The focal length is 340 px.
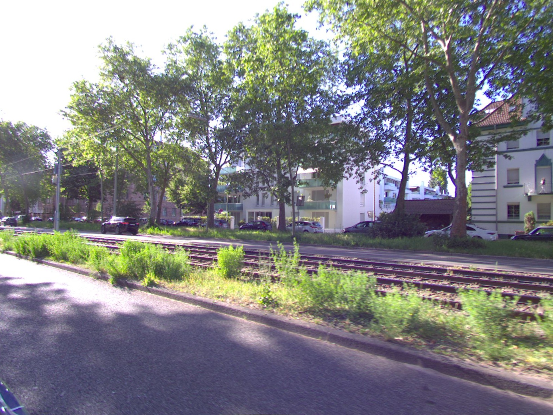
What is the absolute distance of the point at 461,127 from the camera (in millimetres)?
21917

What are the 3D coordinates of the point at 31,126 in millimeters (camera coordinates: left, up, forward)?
(44632, 14356, 60970)

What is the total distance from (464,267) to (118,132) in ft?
96.0

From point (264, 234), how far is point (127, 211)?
23.9 m

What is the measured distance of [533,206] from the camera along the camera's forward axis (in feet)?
108

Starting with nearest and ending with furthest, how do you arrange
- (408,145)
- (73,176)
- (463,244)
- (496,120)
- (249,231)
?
1. (463,244)
2. (408,145)
3. (249,231)
4. (496,120)
5. (73,176)

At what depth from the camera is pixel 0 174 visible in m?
63.7

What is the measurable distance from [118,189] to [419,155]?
4263 centimetres

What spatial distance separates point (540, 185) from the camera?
32.6 m

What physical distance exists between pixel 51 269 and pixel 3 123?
6732 cm

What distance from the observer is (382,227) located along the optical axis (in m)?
23.6

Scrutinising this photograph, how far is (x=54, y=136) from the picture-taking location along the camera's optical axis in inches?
2324

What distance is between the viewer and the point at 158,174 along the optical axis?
43122mm

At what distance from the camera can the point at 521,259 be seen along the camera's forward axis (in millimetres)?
14545

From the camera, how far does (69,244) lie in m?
10.8

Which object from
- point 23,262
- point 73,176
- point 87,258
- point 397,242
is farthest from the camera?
point 73,176

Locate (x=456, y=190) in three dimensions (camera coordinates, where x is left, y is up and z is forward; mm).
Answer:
(-9244, 861, 18155)

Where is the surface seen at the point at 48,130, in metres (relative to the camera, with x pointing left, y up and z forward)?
(38.90, 12.77, 57.35)

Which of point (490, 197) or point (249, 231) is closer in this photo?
point (249, 231)

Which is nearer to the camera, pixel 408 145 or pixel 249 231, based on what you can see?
pixel 408 145

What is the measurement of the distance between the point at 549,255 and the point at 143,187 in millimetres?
43033

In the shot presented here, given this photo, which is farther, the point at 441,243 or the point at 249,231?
the point at 249,231

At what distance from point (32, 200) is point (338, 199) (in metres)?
60.5
